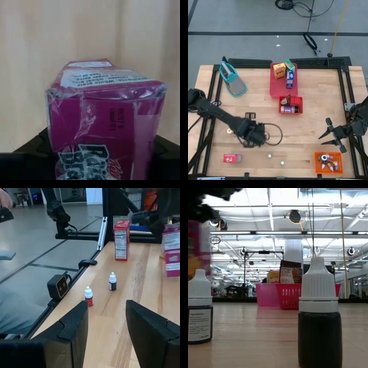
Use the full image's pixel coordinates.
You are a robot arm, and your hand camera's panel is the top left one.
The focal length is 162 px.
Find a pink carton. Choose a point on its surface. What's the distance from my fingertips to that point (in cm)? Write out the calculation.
Where the fingertips would meet: at (90, 120), depth ~ 11.0 cm
Pink carton: at (107, 115), depth ~ 5.6 cm
Forward = object depth - fingertip depth = 5.6 - 11.0 = -5.4 cm
Right of the fingertips ~ 0.1 cm
Down from the fingertips ~ -1.1 cm
Total distance = sqrt(forward**2 + right**2 + down**2) = sqrt((-5.4)**2 + 0.1**2 + (-1.1)**2) = 5.5 cm
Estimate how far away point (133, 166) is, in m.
0.06
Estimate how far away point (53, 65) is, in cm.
20.4
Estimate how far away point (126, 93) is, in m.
0.06
